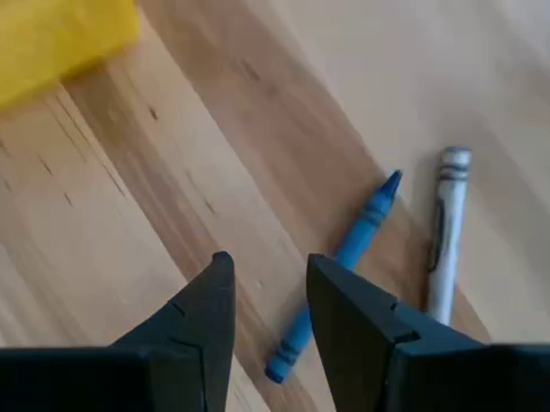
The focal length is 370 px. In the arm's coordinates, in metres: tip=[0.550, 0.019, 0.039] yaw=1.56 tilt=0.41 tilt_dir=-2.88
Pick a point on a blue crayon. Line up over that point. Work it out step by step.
Blue crayon: pixel (355, 242)
Where the gripper would land: (279, 255)
Error right in the image ≈ 0.029 m
Error up in the image ≈ 0.005 m
Image right, in the arm's axes = (cos(yaw), sin(yaw)) = (cos(1.56), sin(1.56)) = (0.011, 1.000)
Image up, in the arm's axes = (-sin(yaw), cos(yaw)) = (-1.000, 0.011)
Move = error right × image right + error up × image up = 0.029 × (0.011, 1.000) + 0.005 × (-1.000, 0.011) = (-0.005, 0.029) m
Goal = tip + move = (0.550, 0.019) + (-0.005, 0.029) = (0.545, 0.048) m
Distance to move = √((-0.005)² + 0.029²) = 0.029 m
Already lined up (within 0.02 m)? 0.029 ≥ 0.02, so no
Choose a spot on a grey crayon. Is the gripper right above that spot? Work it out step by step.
Grey crayon: pixel (445, 234)
Where the gripper would land: (279, 255)
Error right in the image ≈ 0.061 m
Error up in the image ≈ 0.009 m
Image right, in the arm's axes = (cos(yaw), sin(yaw)) = (cos(1.56), sin(1.56)) = (0.011, 1.000)
Image up, in the arm's axes = (-sin(yaw), cos(yaw)) = (-1.000, 0.011)
Move = error right × image right + error up × image up = 0.061 × (0.011, 1.000) + 0.009 × (-1.000, 0.011) = (-0.008, 0.061) m
Goal = tip + move = (0.550, 0.019) + (-0.008, 0.061) = (0.542, 0.080) m
Distance to move = √((-0.008)² + 0.061²) = 0.062 m
Lined up (within 0.02 m)? 0.062 ≥ 0.02, so no
